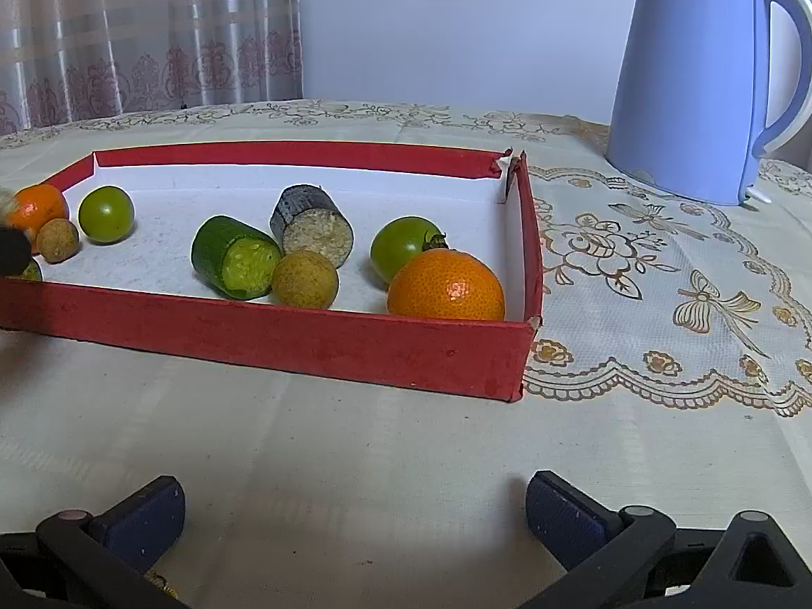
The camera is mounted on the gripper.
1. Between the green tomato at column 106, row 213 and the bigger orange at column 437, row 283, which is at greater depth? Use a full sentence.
For the green tomato at column 106, row 213 versus the bigger orange at column 437, row 283, the deeper object is the green tomato.
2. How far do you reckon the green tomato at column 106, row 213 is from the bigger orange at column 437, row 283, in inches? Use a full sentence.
The vector from the green tomato at column 106, row 213 to the bigger orange at column 437, row 283 has a length of 8.3in.
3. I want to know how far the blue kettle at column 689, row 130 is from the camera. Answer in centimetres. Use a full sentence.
The range from the camera to the blue kettle at column 689, row 130 is 36.1cm.
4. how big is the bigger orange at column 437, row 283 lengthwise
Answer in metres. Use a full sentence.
The actual length of the bigger orange at column 437, row 283 is close to 0.040m.
